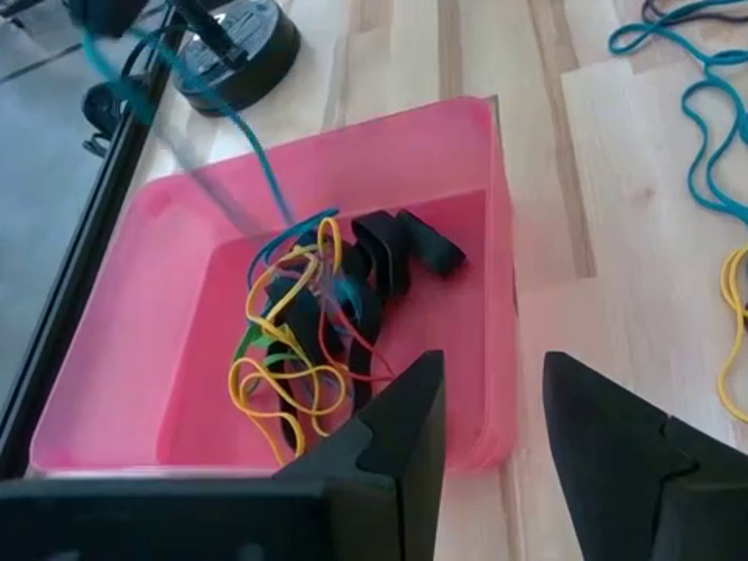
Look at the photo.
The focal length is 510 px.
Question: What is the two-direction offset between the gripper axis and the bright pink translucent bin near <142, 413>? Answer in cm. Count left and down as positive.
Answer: [+20.2, +12.7]

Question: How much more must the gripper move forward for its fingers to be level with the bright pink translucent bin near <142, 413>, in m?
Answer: 0.169

